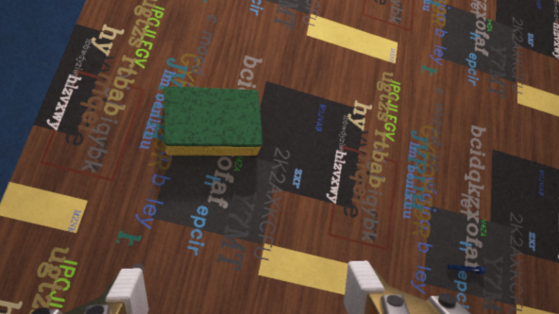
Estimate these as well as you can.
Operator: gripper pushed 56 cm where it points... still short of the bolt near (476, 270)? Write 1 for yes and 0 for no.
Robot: 0
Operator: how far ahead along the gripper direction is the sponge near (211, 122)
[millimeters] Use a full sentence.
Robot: The remaining forward travel before the fingers are even with the sponge near (211, 122) is 265 mm.
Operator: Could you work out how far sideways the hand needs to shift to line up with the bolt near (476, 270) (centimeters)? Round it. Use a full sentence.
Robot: The off-center distance of the bolt near (476, 270) from the gripper centerline is 26 cm right.
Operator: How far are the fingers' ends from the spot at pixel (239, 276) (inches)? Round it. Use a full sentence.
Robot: The distance separating the spot at pixel (239, 276) from the fingertips is 9 in.
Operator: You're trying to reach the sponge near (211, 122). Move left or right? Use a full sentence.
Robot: Compared with the jaws, the sponge near (211, 122) is off to the left.
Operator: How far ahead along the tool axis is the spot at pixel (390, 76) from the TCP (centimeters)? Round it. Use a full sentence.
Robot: Measured along the approach axis, the fingertips are short of the spot at pixel (390, 76) by 37 cm.
